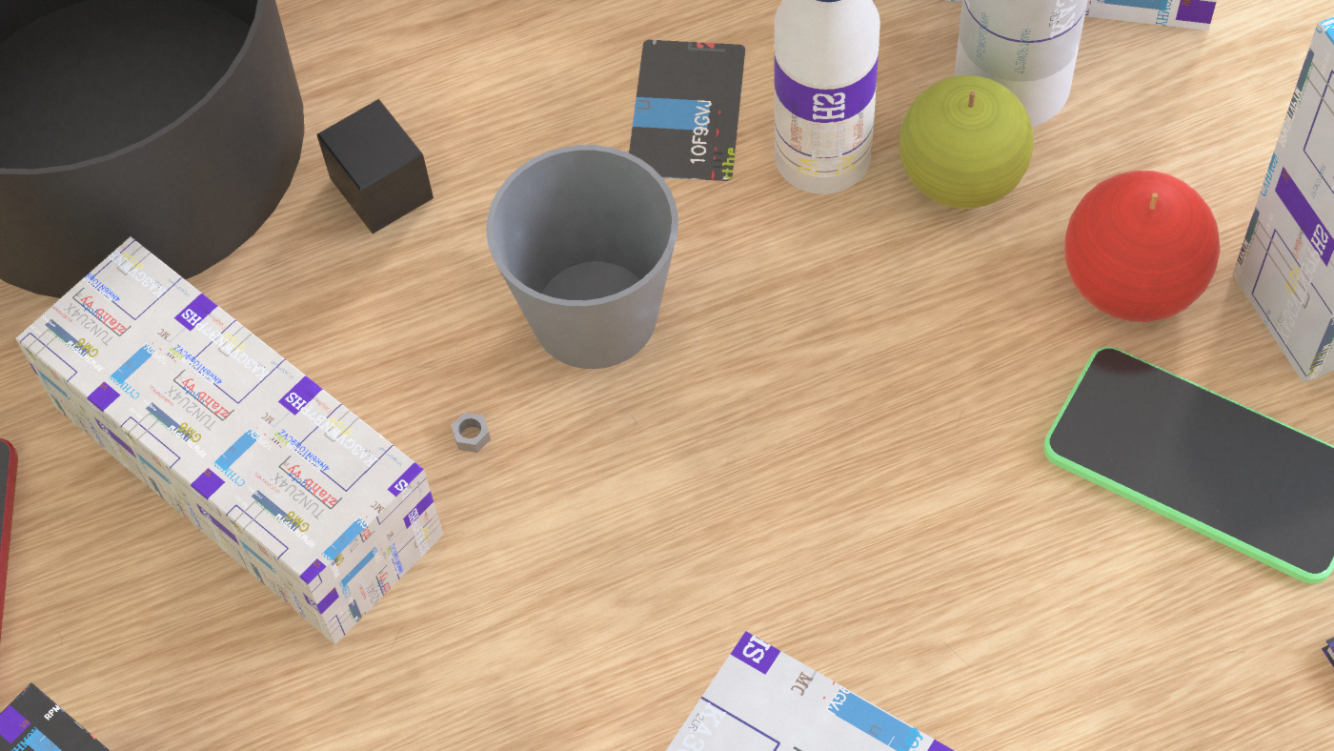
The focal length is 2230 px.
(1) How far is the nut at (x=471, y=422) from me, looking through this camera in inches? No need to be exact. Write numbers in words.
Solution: forty-two inches
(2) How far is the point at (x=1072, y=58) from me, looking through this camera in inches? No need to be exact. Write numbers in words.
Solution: forty-four inches
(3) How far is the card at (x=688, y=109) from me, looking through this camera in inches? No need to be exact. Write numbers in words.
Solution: forty-five inches
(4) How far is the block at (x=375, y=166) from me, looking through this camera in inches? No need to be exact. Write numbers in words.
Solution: forty-three inches
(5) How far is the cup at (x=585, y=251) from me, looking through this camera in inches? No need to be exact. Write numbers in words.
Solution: forty-three inches
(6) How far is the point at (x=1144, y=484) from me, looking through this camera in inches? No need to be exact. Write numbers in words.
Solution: forty inches
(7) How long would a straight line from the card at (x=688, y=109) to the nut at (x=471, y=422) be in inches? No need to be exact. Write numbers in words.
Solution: eight inches
